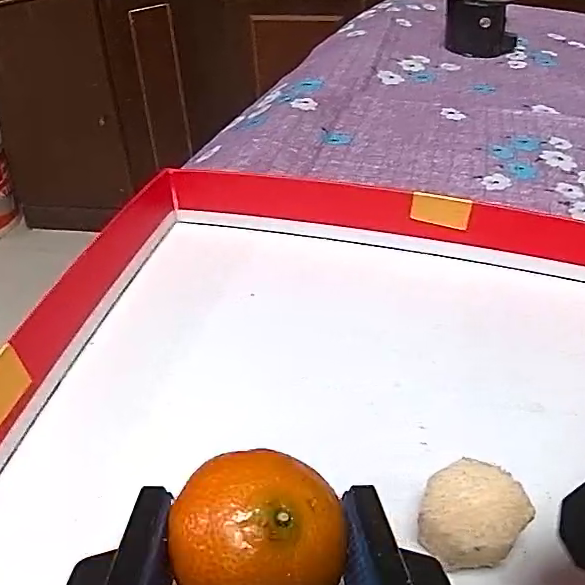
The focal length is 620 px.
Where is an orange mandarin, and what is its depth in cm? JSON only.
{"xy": [257, 552], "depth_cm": 9.7}
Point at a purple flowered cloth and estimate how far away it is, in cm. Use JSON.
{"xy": [567, 110], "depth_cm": 40.8}
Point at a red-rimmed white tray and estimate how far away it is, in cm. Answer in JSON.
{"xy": [447, 235], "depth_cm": 25.1}
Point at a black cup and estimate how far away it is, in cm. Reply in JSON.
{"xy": [479, 20], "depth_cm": 48.6}
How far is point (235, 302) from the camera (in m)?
0.24
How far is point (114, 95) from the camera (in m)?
1.44
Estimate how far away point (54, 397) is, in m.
0.21
